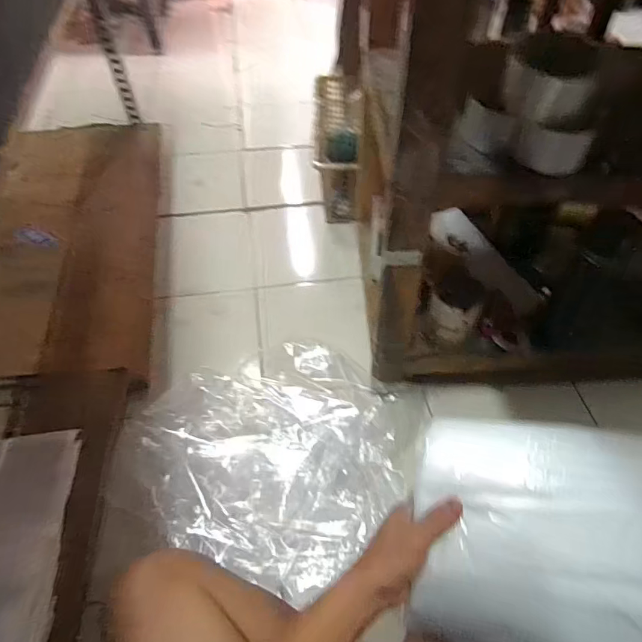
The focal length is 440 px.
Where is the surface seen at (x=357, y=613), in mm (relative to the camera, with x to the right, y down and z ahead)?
(34, 262, 367)

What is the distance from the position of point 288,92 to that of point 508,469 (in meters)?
1.737

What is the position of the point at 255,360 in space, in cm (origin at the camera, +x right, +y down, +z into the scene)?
(-12.2, 8.4, 88.7)

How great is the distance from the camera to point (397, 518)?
0.402 meters

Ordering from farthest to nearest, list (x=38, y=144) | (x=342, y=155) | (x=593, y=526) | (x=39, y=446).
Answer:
1. (x=38, y=144)
2. (x=342, y=155)
3. (x=39, y=446)
4. (x=593, y=526)

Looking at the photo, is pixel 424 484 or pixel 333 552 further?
pixel 333 552

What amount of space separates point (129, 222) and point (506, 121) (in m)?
0.933

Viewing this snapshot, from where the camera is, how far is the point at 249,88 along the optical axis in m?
1.749

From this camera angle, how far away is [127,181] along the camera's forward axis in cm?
124.5

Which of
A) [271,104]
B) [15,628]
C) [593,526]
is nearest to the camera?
[593,526]

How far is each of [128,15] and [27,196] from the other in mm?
957

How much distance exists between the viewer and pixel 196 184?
1252mm

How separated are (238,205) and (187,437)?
0.679 metres

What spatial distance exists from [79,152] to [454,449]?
1.311 metres

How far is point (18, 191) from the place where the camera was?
114.8 cm

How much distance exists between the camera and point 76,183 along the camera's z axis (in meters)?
1.220

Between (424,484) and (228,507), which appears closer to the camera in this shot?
(424,484)

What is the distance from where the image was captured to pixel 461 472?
396mm

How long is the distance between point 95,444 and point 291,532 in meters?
0.358

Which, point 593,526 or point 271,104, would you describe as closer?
point 593,526

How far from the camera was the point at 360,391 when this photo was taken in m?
0.791

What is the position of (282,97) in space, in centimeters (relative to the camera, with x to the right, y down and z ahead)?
(-12.6, -80.9, 176.4)

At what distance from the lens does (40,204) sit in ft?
3.718
